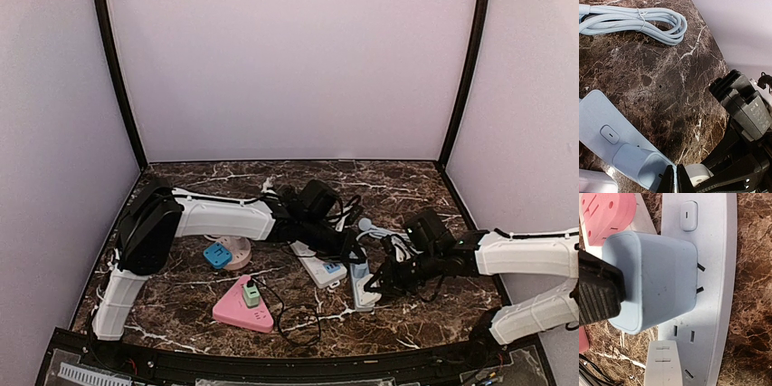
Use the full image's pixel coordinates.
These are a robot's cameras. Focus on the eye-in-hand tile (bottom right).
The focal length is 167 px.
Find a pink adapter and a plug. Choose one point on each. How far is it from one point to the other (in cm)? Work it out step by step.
Pink adapter: at (608, 211), depth ~ 10.0 cm
Plug: at (652, 279), depth ~ 6.3 cm
Gap across the image ~ 6.7 cm
Depth gap = 10.0 - 6.3 = 3.7 cm
Straight-line distance = sqrt(gap across the image**2 + depth gap**2) = sqrt(6.7**2 + 3.7**2) = 7.7 cm
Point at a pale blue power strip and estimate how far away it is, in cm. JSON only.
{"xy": [710, 299], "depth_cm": 8.7}
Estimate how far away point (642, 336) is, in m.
0.17
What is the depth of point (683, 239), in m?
0.09
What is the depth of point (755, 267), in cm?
9.1
